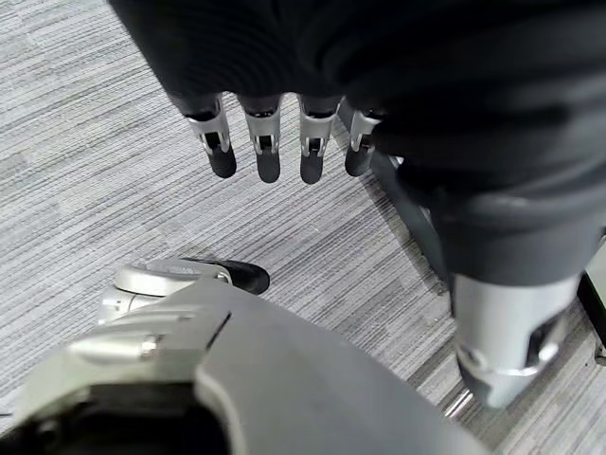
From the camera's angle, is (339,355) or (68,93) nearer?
(339,355)

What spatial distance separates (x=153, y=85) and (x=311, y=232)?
44.0 centimetres

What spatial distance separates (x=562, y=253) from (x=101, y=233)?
2.168 ft

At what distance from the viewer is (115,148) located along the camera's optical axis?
22.65 inches

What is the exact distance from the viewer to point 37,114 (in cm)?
54.4

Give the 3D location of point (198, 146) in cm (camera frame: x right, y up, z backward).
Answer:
(-23.0, 20.3, -61.8)

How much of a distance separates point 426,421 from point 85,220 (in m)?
0.655

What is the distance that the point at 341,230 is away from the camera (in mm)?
692

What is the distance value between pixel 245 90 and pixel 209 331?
76mm

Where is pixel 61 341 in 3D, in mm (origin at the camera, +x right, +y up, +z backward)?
(-436, -171, -524)

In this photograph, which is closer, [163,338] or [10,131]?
[163,338]

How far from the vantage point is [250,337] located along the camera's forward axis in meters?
0.098

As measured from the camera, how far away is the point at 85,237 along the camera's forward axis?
1.800 feet

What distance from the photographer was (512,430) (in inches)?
30.27

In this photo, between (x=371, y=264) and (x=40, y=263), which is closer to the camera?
(x=40, y=263)

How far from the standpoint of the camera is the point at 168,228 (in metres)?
0.588

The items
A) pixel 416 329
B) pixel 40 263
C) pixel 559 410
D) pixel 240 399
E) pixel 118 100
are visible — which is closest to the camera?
pixel 240 399

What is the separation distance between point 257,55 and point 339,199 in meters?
0.639

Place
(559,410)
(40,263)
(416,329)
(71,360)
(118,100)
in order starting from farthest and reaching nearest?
(559,410)
(416,329)
(118,100)
(40,263)
(71,360)

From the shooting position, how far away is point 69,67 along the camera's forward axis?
0.566 meters

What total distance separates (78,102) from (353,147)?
0.660 meters

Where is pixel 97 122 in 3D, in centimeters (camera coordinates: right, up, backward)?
(-40.5, 23.2, -57.0)

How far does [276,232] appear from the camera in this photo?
64.8 centimetres
